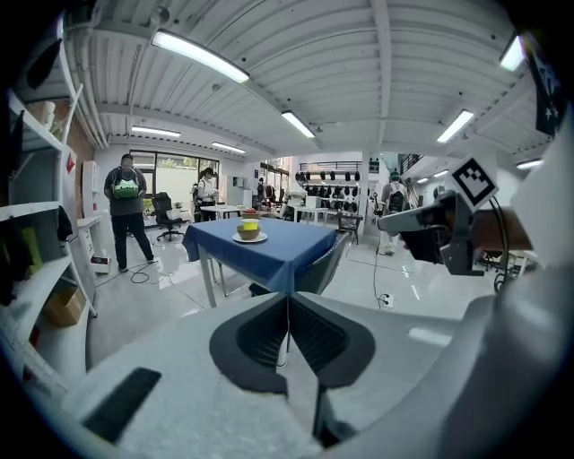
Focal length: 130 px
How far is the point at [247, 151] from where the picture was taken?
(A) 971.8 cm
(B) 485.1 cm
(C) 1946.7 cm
B
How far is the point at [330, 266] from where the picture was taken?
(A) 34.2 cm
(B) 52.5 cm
B
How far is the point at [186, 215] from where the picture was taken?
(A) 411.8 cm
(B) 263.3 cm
A
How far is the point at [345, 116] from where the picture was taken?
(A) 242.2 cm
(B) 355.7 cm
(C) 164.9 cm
A
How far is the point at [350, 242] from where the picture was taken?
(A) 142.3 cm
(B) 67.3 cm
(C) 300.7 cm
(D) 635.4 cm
C
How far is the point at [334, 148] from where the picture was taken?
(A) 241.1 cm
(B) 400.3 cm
B
